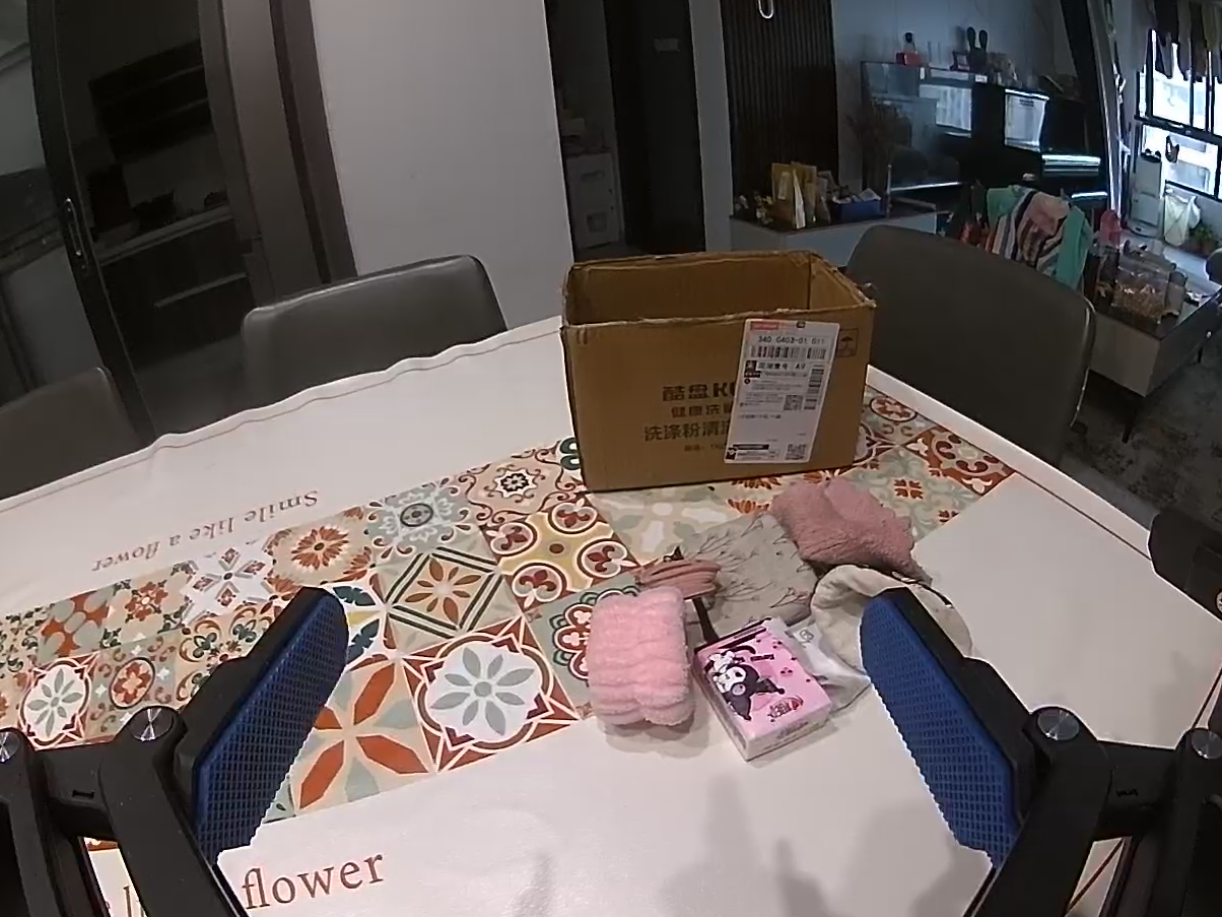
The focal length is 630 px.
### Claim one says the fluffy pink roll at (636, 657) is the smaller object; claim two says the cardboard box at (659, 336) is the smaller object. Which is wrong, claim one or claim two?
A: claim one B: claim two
B: claim two

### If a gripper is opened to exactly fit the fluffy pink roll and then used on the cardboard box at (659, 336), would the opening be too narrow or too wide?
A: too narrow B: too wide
A: too narrow

